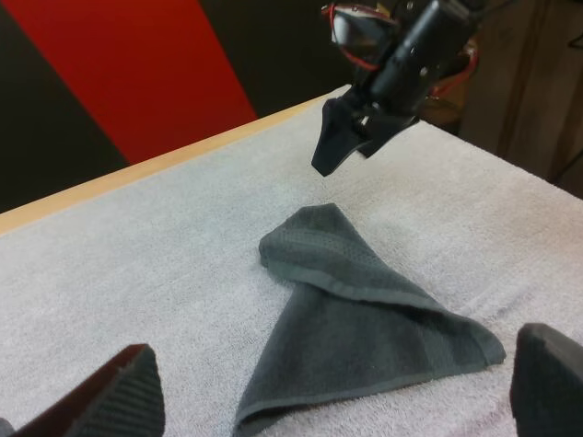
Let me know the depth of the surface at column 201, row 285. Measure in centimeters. I'd say 60.0 cm.
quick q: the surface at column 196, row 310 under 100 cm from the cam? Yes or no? Yes.
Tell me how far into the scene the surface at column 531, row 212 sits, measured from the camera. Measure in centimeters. Estimated at 71.3 cm.
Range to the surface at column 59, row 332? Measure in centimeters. Somewhere near 54.9 cm.
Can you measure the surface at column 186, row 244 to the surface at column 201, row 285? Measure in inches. It's about 2.9 in.
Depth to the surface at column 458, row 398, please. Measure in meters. The depth is 0.492 m.
